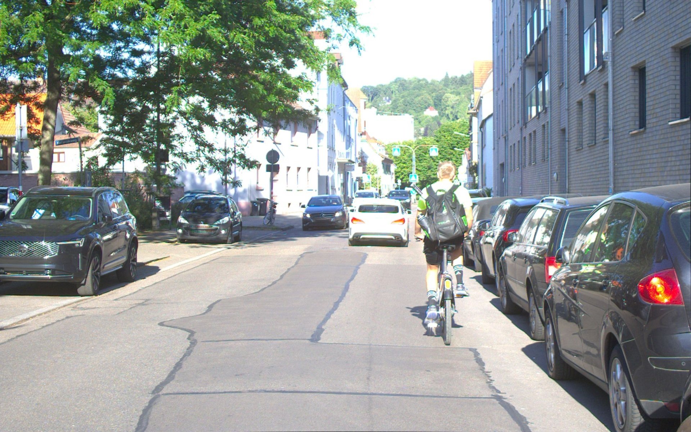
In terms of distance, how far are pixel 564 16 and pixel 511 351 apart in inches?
1139

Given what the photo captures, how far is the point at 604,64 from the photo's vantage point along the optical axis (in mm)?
30897

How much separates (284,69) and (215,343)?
21977mm

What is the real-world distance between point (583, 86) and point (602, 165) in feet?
16.2

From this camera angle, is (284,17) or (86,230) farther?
(284,17)

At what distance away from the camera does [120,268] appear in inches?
835

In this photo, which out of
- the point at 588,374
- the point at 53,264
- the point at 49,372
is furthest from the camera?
the point at 53,264

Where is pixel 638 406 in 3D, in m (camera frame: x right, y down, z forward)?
(1.79, 1.18, 7.46)

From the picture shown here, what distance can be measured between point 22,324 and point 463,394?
793 cm

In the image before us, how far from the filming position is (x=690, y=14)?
20.2 metres

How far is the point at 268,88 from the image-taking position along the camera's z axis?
33.3 meters

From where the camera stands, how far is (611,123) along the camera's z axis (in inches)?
1113

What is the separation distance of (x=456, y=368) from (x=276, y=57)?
22969 millimetres

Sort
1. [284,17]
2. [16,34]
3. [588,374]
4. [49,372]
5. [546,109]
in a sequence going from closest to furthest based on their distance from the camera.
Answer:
[588,374] → [49,372] → [16,34] → [284,17] → [546,109]

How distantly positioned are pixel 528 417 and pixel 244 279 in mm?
14303

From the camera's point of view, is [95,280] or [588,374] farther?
[95,280]

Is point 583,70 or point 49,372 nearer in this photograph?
point 49,372

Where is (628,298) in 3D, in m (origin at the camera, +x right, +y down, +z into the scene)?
(1.74, 0.53, 7.52)

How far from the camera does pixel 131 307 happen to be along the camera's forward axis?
1756cm

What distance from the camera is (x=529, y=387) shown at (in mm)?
9933

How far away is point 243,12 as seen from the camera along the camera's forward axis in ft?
98.9

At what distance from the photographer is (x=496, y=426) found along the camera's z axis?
819 centimetres

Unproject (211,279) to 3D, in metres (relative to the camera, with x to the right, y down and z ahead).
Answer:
(-2.42, 1.24, 22.72)
